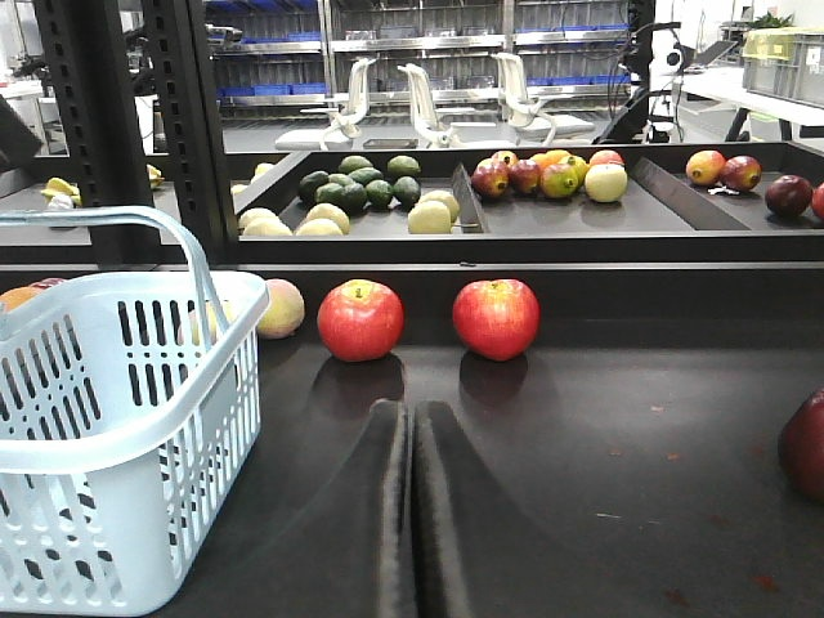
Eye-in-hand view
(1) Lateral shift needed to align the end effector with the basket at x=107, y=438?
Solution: 6.2 inches to the left
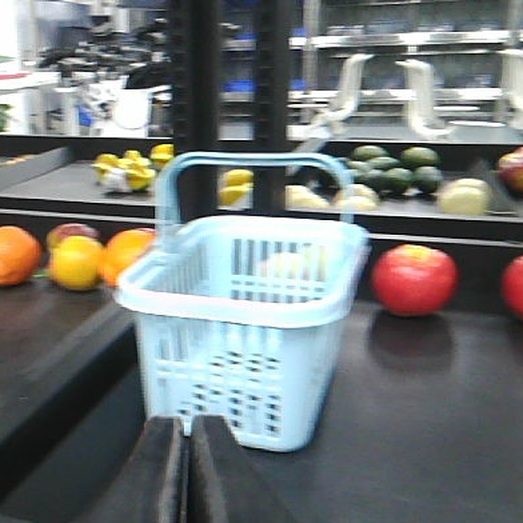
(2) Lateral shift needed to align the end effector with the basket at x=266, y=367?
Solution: 2.8 inches to the right
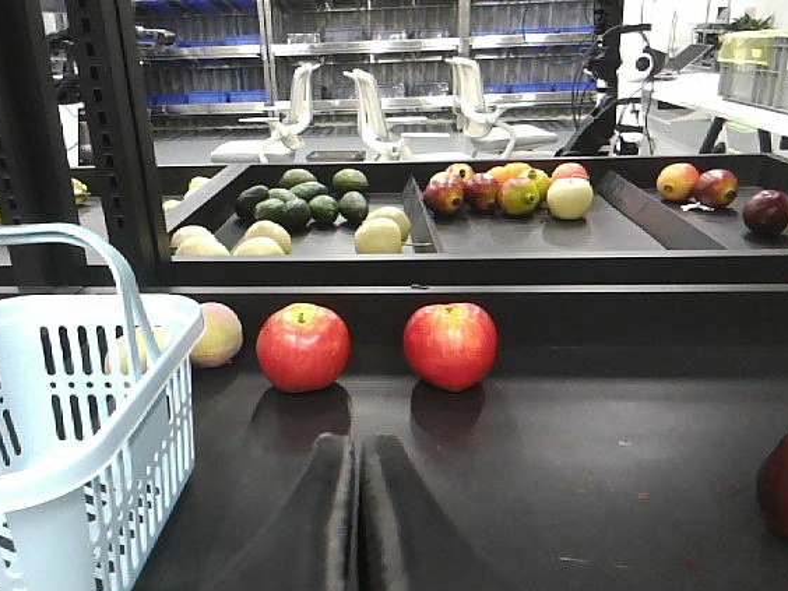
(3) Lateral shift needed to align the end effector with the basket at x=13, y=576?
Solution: 7.2 inches to the left
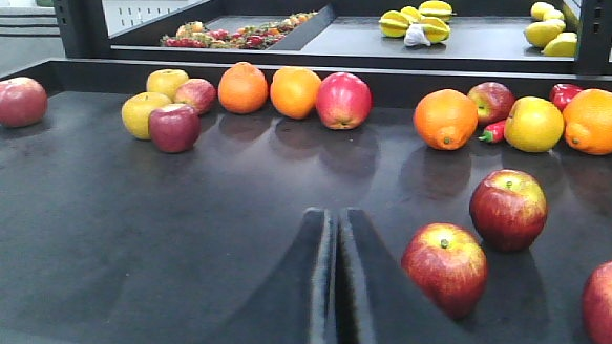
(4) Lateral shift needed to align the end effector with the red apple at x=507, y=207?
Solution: 7.1 inches to the right
